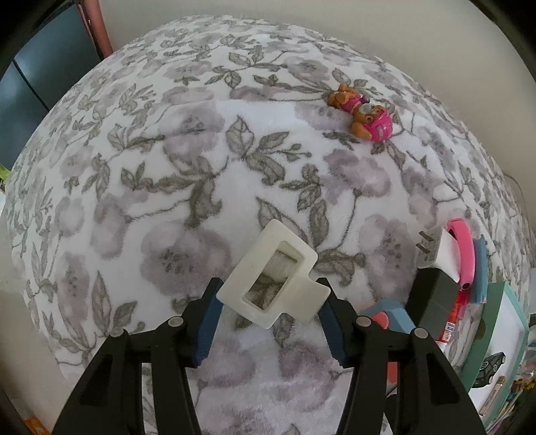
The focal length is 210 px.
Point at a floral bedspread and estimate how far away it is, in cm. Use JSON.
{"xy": [205, 132], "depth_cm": 17.2}
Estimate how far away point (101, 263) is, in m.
0.135
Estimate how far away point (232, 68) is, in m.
0.209
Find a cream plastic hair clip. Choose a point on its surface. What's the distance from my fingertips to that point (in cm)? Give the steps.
Where the fingertips would meet: pixel (266, 283), depth ~ 13.1 cm
Cream plastic hair clip: pixel (300, 298), depth ~ 10.2 cm
Ahead = object depth - fingertip depth = 10.2 - 13.1 = -2.9 cm
Right of the fingertips ~ 1.8 cm
Down from the fingertips ~ 0.1 cm
Straight-line distance = sqrt(ahead**2 + right**2 + down**2) = sqrt((-2.9)**2 + 1.8**2 + 0.1**2) = 3.4 cm
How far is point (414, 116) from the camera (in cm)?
19.8
